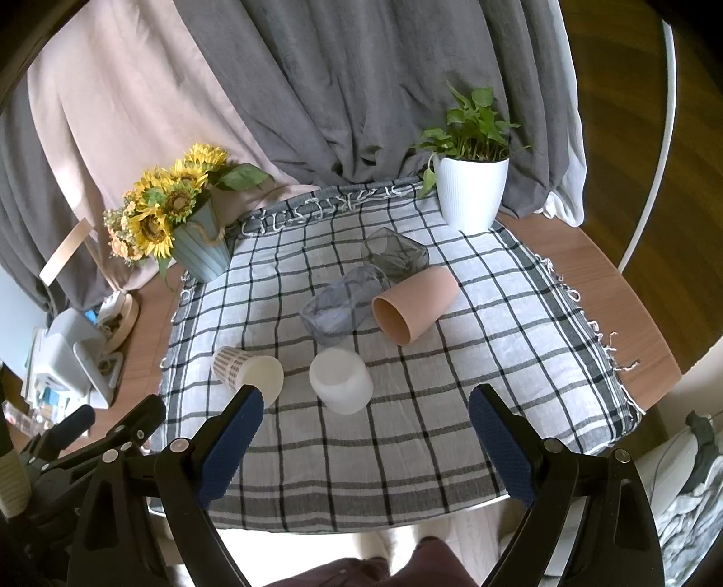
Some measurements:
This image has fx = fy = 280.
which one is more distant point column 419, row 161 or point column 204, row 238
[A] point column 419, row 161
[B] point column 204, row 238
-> [A] point column 419, row 161
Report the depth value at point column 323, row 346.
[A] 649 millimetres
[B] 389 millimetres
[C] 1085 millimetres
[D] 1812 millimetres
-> [B] 389 millimetres
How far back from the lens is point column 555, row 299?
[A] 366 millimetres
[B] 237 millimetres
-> [A] 366 millimetres
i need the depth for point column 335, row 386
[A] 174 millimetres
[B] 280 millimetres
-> [B] 280 millimetres
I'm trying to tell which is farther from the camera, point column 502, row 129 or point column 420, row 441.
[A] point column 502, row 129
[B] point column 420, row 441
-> [A] point column 502, row 129
